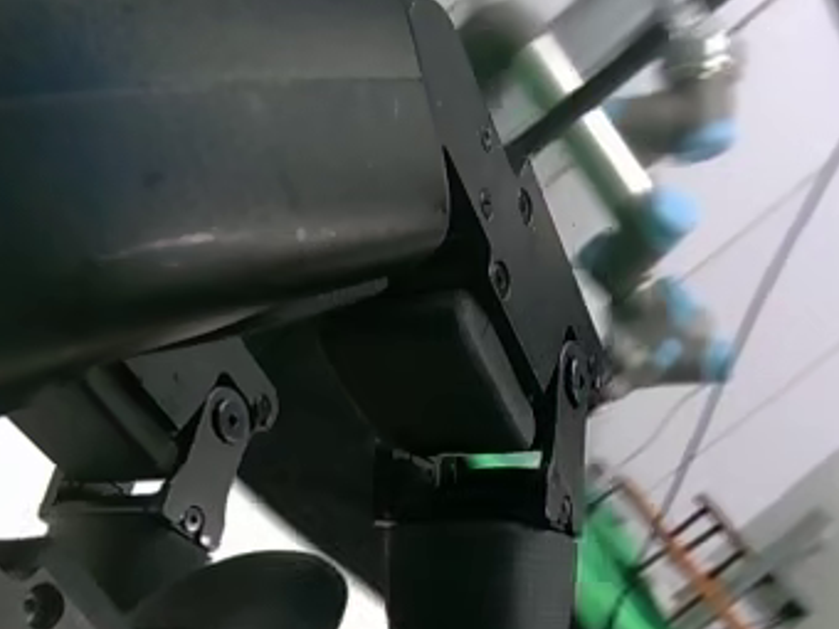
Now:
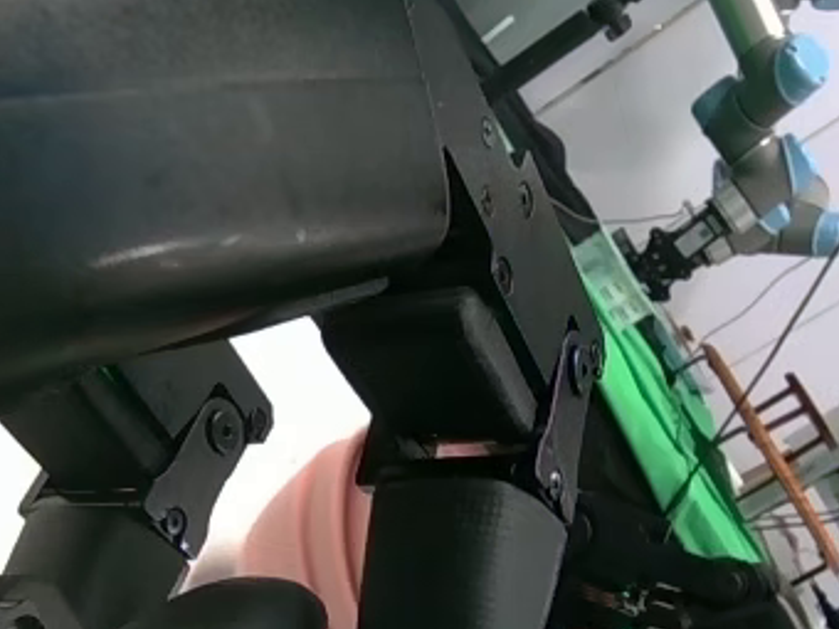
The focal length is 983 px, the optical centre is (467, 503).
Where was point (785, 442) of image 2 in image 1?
[706, 561]
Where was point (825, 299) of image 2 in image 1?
[722, 423]
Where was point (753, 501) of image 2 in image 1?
[685, 622]
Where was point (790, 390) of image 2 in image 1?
[703, 511]
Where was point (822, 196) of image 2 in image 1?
[706, 327]
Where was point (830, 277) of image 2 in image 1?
[724, 401]
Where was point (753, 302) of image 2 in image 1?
[656, 432]
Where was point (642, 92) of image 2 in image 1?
hidden
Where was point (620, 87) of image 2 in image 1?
hidden
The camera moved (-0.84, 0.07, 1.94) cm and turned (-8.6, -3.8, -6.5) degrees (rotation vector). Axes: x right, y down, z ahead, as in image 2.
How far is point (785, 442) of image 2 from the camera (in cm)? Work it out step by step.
Match in image 1: (706, 561)
Lens distortion: small
Corrected for the turn = (706, 561) rotated by (8.6, 3.8, 6.5) degrees = (776, 444)
Parallax in x = 776 − 785 = -9 px, too small to triangulate
Estimated depth ≈ 144.7 cm
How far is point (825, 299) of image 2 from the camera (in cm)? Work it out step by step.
Match in image 1: (722, 423)
Lens distortion: small
Corrected for the turn = (722, 423) rotated by (8.6, 3.8, 6.5) degrees = (816, 303)
Parallax in x = 816 − 825 = -9 px, too small to triangulate
Estimated depth ≈ 235.1 cm
